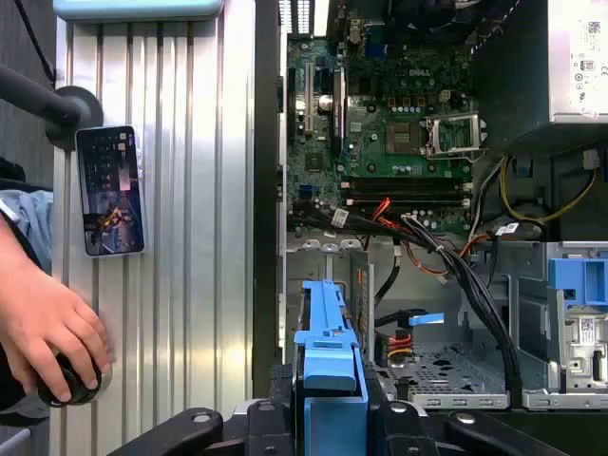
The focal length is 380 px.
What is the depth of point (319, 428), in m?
0.116
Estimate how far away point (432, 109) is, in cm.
46.8
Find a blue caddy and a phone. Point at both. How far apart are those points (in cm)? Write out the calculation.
Blue caddy: pixel (328, 361), depth: about 12.4 cm
Phone: pixel (112, 190), depth: about 47.5 cm
Difference across the image: about 26.6 cm
Depth difference = 47.5 - 12.4 = 35.1 cm
Total distance = sqrt(difference across the image^2 + depth difference^2) = sqrt(26.6^2 + 35.1^2) = 44.0 cm
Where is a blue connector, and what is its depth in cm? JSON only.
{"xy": [427, 319], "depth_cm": 30.5}
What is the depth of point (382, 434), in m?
0.098
